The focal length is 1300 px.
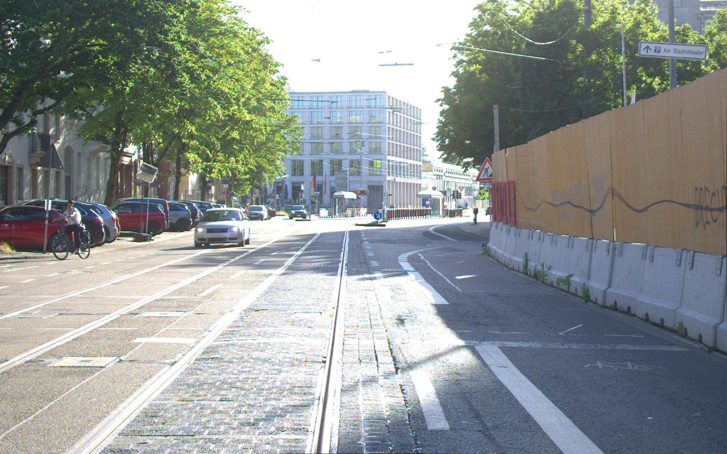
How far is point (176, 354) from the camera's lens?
12.8m

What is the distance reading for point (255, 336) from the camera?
14433 mm

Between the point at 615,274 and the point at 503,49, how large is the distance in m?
51.5

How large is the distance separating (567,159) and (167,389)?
16.0 meters

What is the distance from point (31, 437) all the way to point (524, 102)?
56208 mm

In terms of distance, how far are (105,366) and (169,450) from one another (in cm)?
414

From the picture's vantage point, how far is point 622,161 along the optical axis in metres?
20.0

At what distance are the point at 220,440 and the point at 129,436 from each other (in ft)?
1.98

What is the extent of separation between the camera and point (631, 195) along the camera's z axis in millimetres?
19616

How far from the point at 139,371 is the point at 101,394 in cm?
136

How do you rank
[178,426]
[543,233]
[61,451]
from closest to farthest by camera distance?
[61,451] → [178,426] → [543,233]

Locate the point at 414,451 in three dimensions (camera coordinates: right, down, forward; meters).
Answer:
(0.33, 1.40, 7.93)

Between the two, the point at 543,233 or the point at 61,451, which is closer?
the point at 61,451

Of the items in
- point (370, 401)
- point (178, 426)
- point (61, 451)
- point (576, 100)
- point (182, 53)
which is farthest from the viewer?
point (576, 100)

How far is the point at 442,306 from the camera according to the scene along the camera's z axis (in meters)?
18.8

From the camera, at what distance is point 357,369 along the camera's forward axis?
1166cm

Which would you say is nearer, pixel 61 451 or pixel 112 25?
pixel 61 451

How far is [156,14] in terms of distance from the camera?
36.7 meters

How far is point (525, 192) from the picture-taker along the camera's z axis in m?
32.9

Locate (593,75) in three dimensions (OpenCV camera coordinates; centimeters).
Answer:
(972, -608, 5416)

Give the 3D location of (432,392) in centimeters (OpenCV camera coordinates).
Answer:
(57, 135, 1038)

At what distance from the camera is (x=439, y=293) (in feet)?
69.9

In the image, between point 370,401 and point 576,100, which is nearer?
point 370,401
